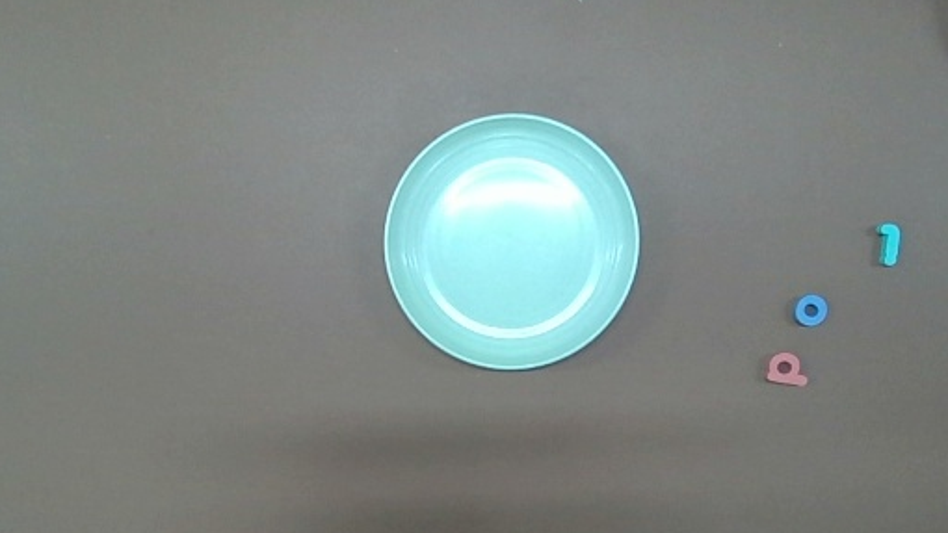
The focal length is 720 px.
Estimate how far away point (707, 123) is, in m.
0.565
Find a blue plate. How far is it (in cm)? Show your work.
Pixel: (512, 221)
Endpoints: (385, 241), (640, 241)
Size in the image = 640 - 385 = 255 px
True size: about 19.7 cm
Depth = focal length * true size / size in the image = 720 * 19.7 / 255 = 55.6 cm
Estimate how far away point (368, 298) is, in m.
0.594
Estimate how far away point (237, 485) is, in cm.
61.8
